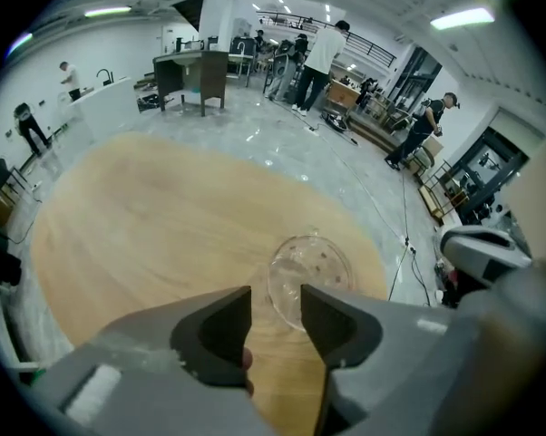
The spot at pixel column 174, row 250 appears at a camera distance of 172 millimetres.
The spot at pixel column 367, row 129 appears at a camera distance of 2229 millimetres.
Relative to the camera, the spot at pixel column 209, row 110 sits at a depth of 1360 millimetres.
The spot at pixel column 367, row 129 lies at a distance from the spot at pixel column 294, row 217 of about 3349 millimetres.
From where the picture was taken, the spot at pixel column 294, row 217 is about 243 millimetres away.
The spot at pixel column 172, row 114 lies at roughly 1183 millimetres from the camera.
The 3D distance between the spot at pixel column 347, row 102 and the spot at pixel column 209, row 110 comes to 2499 millimetres.
